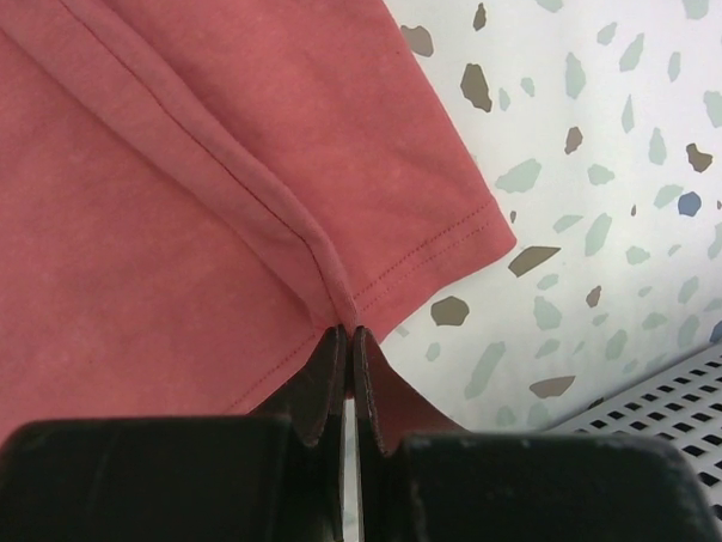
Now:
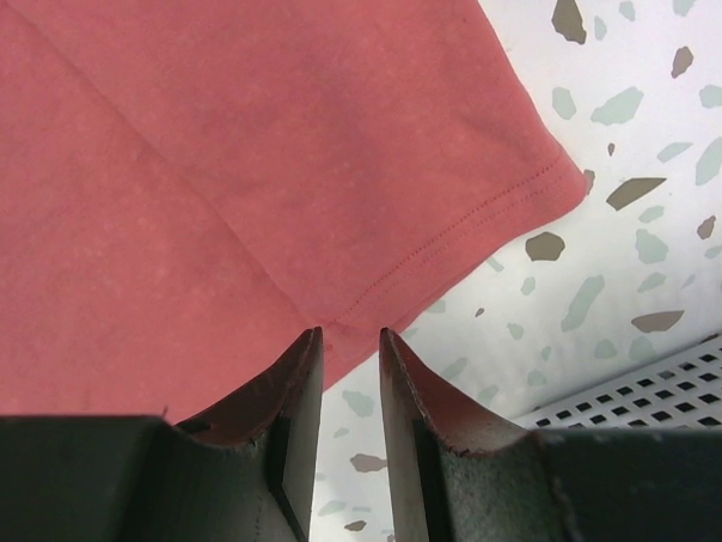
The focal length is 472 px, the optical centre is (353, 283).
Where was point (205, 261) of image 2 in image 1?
[55, 319]
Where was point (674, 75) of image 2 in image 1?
[567, 152]
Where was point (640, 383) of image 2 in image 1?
hidden
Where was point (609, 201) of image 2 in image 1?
[510, 267]
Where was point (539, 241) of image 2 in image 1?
[444, 305]
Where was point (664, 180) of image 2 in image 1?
[558, 249]
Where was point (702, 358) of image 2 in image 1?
[593, 424]
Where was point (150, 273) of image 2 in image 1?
out of view
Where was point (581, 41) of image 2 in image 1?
[487, 109]
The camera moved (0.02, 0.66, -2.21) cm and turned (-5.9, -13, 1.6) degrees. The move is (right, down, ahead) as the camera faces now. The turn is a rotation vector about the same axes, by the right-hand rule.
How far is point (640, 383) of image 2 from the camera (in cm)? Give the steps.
Same point in image 1: hidden, so can't triangulate
Depth by eye ≈ 22.8 cm
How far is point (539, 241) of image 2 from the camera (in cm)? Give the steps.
Same point in image 1: (444, 305)
Lens distortion: small
Corrected for the turn = (444, 305) rotated by (5.9, 13, -1.6) degrees = (562, 252)
Disparity in x = 562 - 539 = 23 px
Pixels from centre = 562 - 353 = 209 px
Depth = (focal length * move right - pixels from centre * move ahead) / disparity = (472 * 0.02 - 209 * (-2.21)) / 23 = (9.44 - (-461.89)) / 23 = 471.33 / 23 = 20.5 cm
